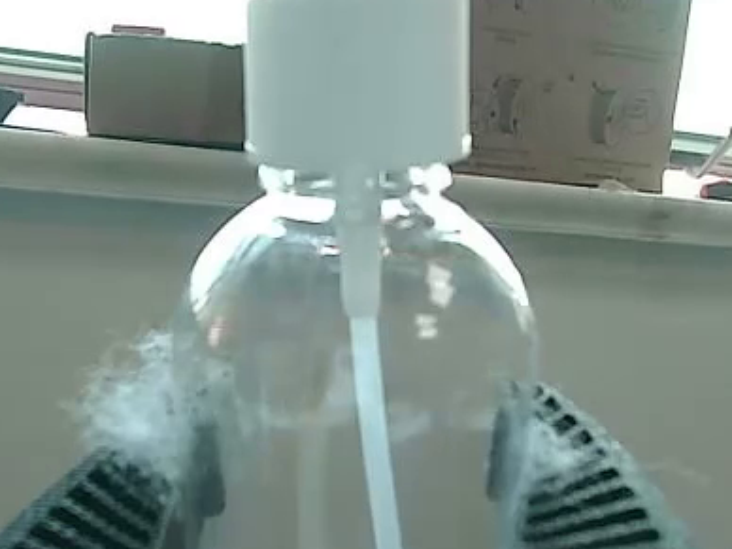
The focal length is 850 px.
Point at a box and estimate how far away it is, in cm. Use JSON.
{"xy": [151, 87], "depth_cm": 42.8}
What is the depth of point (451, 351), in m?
0.100
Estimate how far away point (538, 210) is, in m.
0.504
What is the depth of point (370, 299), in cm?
9.8
